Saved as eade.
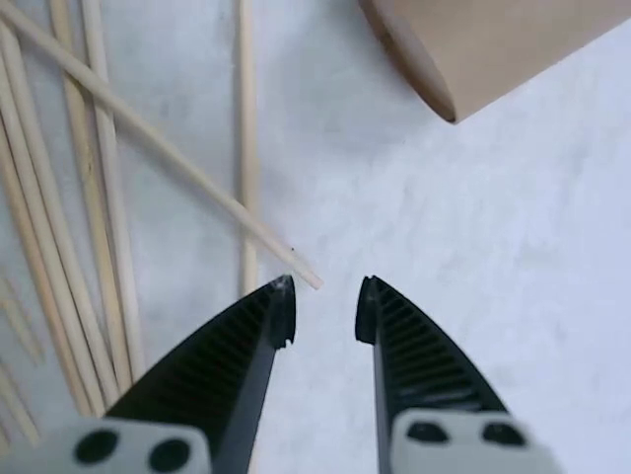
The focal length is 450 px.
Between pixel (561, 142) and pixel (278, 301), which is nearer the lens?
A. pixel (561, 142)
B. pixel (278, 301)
B

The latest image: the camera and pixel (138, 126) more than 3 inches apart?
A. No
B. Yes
B

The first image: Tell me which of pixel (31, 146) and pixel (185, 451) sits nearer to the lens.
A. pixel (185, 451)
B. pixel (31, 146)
A

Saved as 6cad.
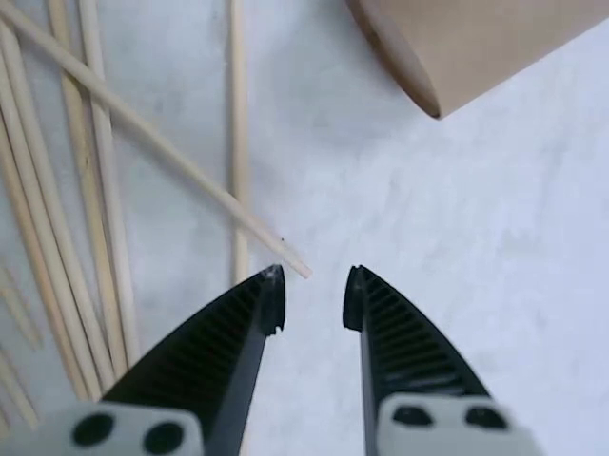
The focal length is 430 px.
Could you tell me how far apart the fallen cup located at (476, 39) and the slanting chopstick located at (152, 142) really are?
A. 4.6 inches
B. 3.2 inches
A

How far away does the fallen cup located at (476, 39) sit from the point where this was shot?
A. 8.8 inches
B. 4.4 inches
B

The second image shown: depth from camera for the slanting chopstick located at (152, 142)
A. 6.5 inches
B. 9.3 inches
A

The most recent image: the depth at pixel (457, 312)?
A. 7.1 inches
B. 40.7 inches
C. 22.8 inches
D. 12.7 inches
A

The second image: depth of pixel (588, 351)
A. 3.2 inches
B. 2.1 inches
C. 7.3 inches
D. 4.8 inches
C

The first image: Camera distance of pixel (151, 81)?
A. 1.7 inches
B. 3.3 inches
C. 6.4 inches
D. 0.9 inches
C

